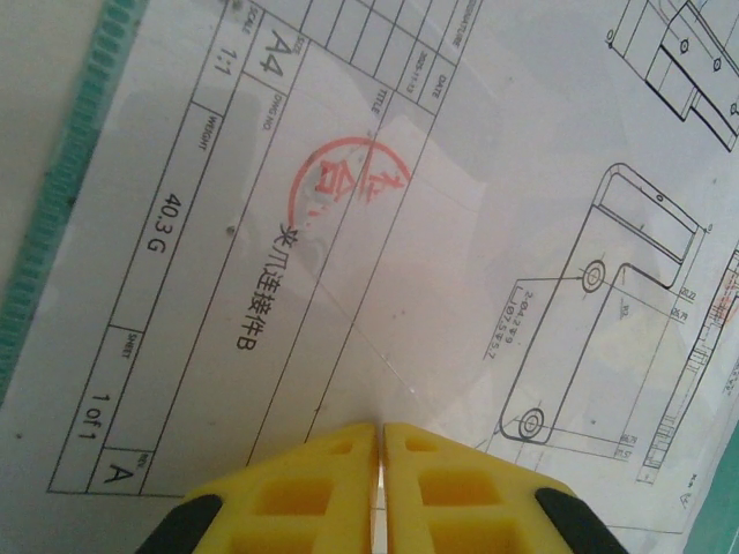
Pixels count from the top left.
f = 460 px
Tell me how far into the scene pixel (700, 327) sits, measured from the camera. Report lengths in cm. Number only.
13.6
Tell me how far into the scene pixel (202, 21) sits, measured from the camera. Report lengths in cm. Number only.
6.2
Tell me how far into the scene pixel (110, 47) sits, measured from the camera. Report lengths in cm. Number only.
5.8
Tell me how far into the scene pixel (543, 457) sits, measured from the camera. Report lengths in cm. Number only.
11.6
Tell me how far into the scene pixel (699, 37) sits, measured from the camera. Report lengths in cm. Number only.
10.8
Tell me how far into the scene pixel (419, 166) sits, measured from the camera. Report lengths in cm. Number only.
8.2
